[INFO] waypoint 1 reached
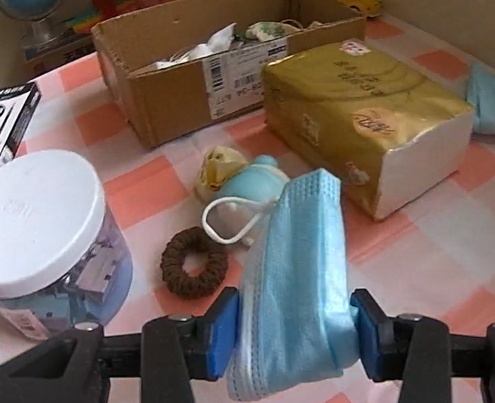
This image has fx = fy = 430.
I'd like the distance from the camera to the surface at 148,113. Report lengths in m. Approximately 0.320 m.
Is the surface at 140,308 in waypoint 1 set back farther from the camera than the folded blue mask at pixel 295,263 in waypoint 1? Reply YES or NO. YES.
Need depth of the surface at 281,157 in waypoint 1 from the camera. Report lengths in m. Approximately 0.328 m.
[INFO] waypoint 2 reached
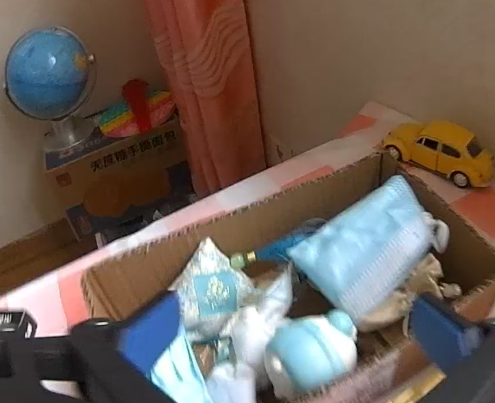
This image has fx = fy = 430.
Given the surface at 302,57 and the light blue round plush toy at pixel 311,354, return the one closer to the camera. The light blue round plush toy at pixel 311,354.
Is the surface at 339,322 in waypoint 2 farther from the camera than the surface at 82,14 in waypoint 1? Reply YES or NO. NO.
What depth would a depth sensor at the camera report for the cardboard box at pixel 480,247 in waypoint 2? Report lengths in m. Approximately 0.233 m.
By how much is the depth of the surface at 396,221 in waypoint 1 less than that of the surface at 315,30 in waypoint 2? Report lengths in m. 0.311 m.
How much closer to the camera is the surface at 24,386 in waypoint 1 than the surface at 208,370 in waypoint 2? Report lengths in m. 0.182 m.
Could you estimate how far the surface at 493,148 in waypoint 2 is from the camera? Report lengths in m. Approximately 0.373 m.
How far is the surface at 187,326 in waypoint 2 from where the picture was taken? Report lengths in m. Approximately 0.257 m.
